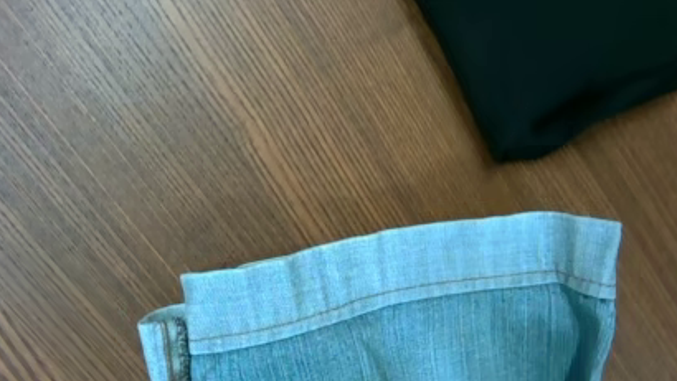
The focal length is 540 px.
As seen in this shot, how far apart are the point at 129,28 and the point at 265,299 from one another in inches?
5.11

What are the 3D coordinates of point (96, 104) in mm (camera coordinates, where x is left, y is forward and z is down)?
(103, 229, -36)

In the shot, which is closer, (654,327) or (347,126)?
(347,126)

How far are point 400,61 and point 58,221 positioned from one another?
0.556ft

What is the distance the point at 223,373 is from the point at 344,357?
0.050m

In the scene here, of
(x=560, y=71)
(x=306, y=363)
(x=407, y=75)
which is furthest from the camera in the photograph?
(x=407, y=75)

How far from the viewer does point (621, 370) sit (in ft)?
0.923

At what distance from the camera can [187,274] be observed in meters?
0.217

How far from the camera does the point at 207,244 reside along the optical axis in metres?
0.236

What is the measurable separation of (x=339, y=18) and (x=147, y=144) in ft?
0.342

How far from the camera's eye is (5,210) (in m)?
0.218

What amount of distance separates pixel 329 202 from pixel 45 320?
0.133 m

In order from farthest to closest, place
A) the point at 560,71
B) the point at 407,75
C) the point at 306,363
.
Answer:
1. the point at 407,75
2. the point at 560,71
3. the point at 306,363

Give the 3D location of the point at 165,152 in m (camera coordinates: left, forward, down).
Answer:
(0.076, 0.234, -0.016)

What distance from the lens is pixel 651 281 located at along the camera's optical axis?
28.8 cm

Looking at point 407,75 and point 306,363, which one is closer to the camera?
point 306,363

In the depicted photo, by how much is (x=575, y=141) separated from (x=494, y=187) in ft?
0.170

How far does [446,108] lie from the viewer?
26.5 centimetres

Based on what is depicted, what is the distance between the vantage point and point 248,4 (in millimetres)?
245

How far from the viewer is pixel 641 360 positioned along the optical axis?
28.5 centimetres

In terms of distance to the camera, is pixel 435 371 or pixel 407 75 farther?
pixel 407 75

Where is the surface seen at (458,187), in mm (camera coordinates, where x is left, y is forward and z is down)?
(-58, 264, -1)

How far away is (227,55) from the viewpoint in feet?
0.795
